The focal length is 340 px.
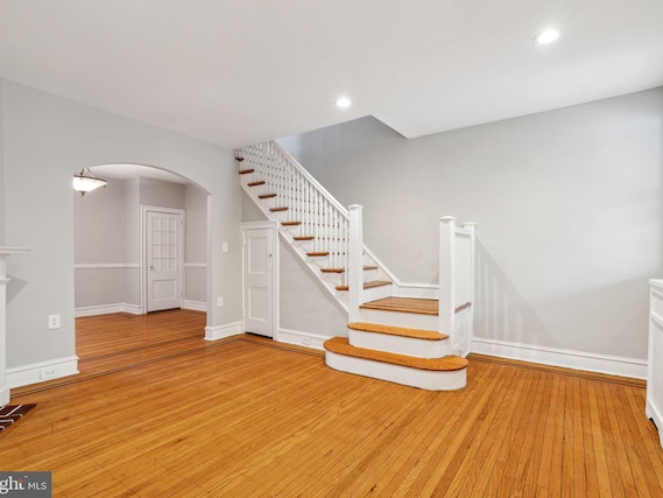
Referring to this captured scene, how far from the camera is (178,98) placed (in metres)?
3.39

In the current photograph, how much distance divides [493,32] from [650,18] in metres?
0.99

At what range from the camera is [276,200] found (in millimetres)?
4815

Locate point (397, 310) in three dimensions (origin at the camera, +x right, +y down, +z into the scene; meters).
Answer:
(0.72, 0.66, 3.56)

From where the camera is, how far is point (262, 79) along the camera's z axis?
3020 millimetres

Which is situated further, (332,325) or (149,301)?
(149,301)

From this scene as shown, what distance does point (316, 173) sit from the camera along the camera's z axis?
5.50 meters

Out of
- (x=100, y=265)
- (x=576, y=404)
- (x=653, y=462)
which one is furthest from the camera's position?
(x=100, y=265)

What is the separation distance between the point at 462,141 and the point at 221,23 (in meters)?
3.02

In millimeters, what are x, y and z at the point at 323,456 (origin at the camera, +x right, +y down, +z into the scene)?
(-45, 1242, 2011)

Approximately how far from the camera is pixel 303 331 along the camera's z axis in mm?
4447

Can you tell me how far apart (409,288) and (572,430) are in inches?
97.0

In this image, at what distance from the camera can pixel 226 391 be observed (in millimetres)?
3002

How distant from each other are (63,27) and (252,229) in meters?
3.01

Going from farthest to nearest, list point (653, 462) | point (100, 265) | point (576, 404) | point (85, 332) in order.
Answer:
point (100, 265) > point (85, 332) > point (576, 404) > point (653, 462)

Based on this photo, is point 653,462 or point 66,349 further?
point 66,349

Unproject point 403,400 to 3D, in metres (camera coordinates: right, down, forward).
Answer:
(0.61, 1.26, 2.77)

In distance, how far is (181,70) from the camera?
2877 mm

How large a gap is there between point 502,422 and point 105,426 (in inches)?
111

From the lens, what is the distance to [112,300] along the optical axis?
693 cm

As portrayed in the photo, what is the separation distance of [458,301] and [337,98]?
8.05 ft

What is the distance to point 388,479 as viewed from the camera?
70.3 inches

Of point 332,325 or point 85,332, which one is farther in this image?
point 85,332
